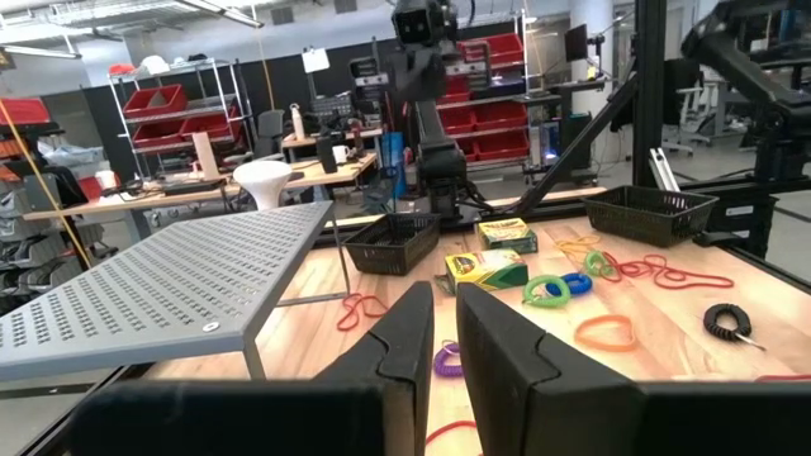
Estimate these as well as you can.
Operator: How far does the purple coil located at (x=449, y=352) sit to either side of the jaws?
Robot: Relative to the jaws, the side-to-side position of the purple coil located at (x=449, y=352) is 3.0 cm to the right.
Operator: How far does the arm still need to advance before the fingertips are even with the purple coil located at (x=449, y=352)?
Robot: The approach depth from the fingertips to the purple coil located at (x=449, y=352) is about 25.3 cm.
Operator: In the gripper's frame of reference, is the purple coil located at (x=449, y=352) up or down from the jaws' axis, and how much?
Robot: For the arm to point straight at the purple coil located at (x=449, y=352), its up/down shift in the gripper's own frame is 20.2 cm down.
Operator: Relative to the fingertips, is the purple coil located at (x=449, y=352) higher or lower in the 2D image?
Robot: In the 2D image, the purple coil located at (x=449, y=352) appears lower than the fingertips.
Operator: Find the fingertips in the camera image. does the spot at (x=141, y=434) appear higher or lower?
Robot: The spot at (x=141, y=434) is lower in the camera image.
